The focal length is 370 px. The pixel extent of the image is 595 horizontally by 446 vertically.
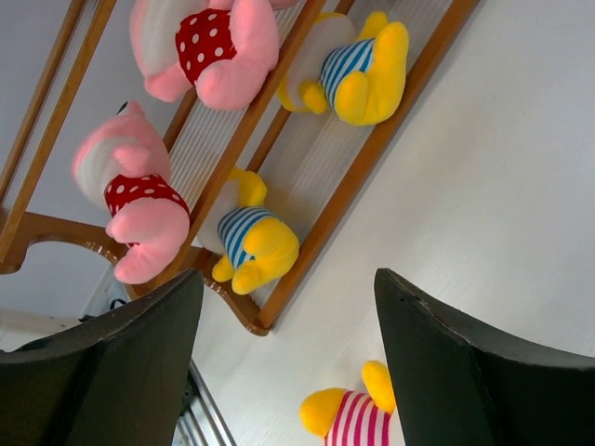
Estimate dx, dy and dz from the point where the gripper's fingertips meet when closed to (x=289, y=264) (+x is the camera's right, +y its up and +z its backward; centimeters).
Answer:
(-0.6, -2.5, -27.9)

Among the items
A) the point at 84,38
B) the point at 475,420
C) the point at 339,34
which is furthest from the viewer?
the point at 339,34

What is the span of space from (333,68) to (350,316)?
26.9 centimetres

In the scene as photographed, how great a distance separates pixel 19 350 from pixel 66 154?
0.39m

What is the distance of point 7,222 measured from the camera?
1.001 feet

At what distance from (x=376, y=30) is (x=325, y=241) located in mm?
242

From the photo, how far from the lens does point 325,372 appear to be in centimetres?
41.4

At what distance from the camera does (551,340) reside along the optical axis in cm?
29.0

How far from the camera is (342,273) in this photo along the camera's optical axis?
1.405 feet

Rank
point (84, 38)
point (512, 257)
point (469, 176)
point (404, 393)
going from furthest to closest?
point (469, 176)
point (512, 257)
point (84, 38)
point (404, 393)

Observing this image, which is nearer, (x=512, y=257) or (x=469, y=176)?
(x=512, y=257)

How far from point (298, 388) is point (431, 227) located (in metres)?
0.24

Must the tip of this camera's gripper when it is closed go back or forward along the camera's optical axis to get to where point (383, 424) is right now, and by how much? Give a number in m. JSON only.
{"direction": "forward", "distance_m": 0.150}

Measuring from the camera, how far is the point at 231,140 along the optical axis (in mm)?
361

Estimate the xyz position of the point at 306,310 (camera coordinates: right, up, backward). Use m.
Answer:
(0.011, -0.104, -0.449)

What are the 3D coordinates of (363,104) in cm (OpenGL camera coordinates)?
(6.5, 12.1, -36.3)

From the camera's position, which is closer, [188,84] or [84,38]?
[84,38]

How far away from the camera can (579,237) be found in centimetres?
29.3

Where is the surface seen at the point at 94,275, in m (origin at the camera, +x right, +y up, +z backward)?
(-0.451, -0.110, -0.802)

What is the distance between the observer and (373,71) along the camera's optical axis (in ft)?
1.17

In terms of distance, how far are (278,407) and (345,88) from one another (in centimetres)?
37.4

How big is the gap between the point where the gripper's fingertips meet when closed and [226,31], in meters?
0.25

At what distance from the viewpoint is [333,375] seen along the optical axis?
0.41 meters

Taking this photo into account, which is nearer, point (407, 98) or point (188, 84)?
point (188, 84)

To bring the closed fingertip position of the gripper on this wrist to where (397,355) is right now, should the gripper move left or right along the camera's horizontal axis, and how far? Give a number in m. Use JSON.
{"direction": "right", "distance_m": 0.036}

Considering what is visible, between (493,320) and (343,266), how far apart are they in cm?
16.6

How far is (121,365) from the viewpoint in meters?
0.08
